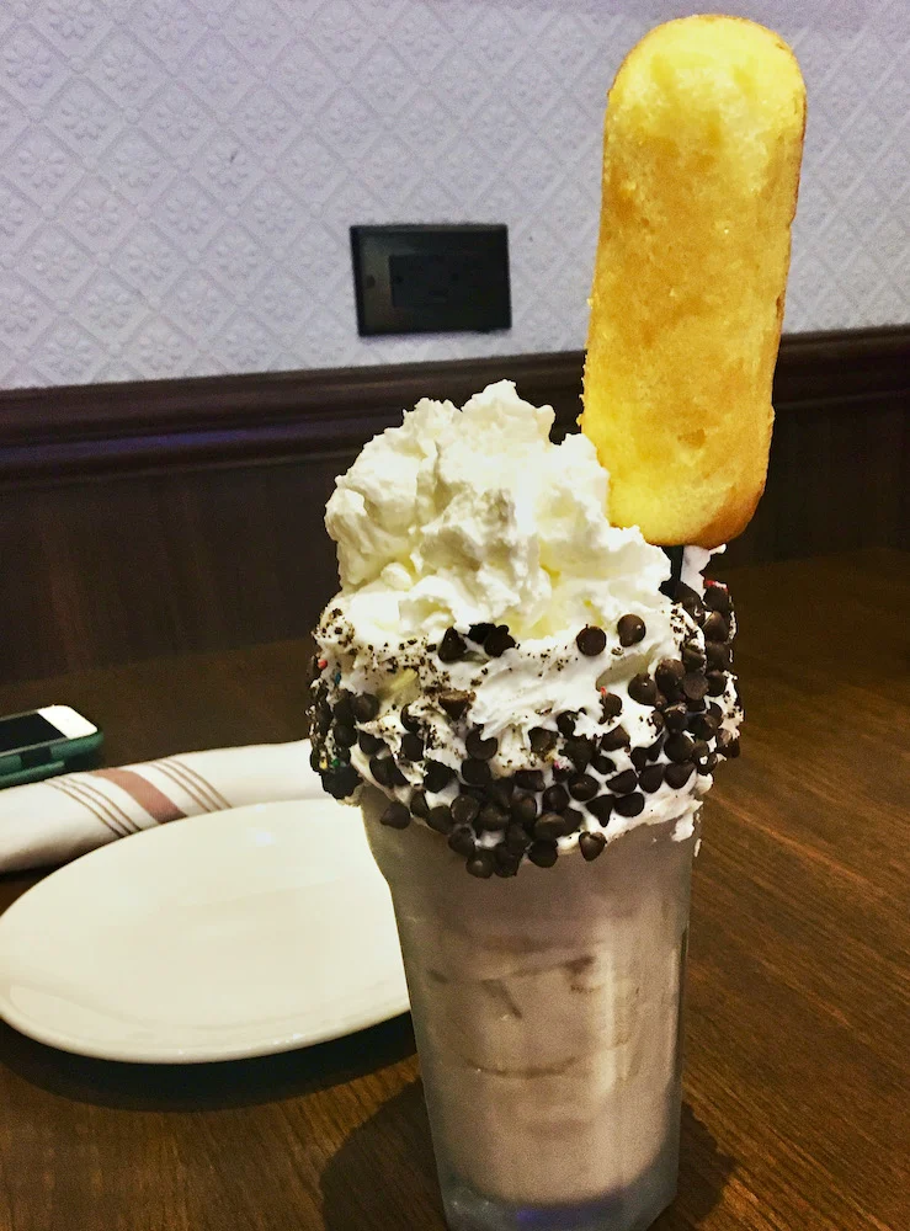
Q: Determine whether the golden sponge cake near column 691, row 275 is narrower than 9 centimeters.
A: yes
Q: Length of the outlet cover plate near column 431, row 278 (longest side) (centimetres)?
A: Around 10.3 centimeters, longest side.
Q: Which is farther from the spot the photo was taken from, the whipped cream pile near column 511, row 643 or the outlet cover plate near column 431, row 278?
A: I think the outlet cover plate.
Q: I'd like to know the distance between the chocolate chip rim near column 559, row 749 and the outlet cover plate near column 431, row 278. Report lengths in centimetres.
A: It comes to 78.6 centimeters.
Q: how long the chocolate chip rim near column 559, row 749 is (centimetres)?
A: About 8.7 centimeters.
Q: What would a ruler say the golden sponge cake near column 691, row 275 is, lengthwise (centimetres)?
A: Around 11.5 centimeters long.
